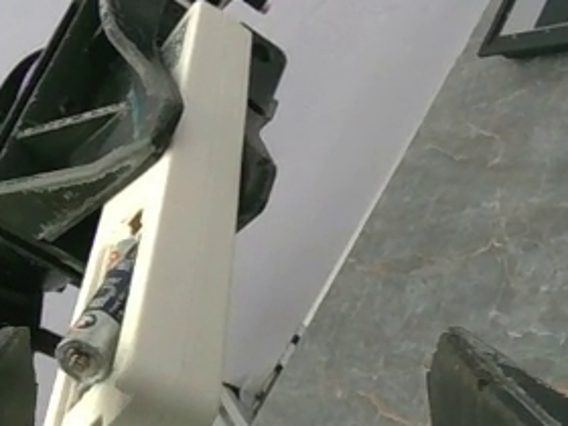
What distance is pixel (143, 47) from the camera at, in centimeters?
Answer:
About 24.8 centimetres.
What's the camera's distance to pixel (337, 378), in centimeters?
Answer:
About 63.6 centimetres.
Please determine whether pixel (394, 291) is closer to the camera than pixel (457, 49). Return a boolean.
Answer:
True
Estimate how far from the lens pixel (319, 236) is. Use centimeters.
Answer:
About 78.8 centimetres.
Based on this photo, what's the distance between pixel (143, 47) and pixel (285, 104), in centimeters?
Answer:
About 51.2 centimetres.
